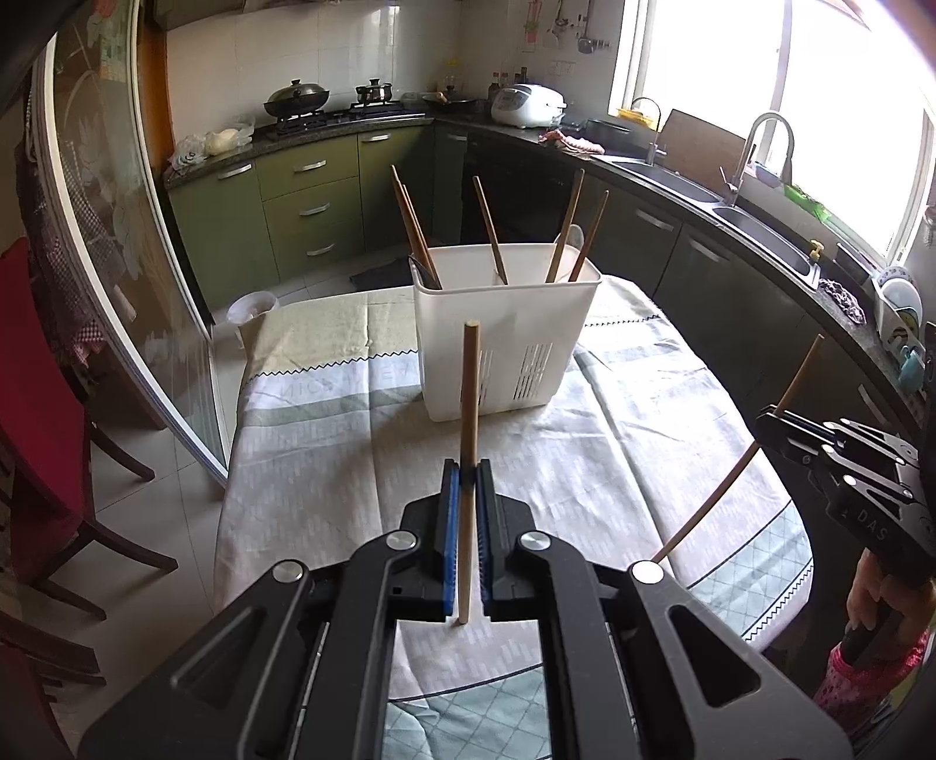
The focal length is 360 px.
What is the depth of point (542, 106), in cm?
117.4
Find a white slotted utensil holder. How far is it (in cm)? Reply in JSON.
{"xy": [503, 339], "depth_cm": 28.2}
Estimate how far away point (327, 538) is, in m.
0.268
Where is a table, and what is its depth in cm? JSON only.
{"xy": [328, 468], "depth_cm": 31.2}
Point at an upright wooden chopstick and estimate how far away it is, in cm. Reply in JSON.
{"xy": [470, 398], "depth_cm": 12.1}
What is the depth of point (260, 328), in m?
0.436
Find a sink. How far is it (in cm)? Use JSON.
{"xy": [755, 228], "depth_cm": 83.7}
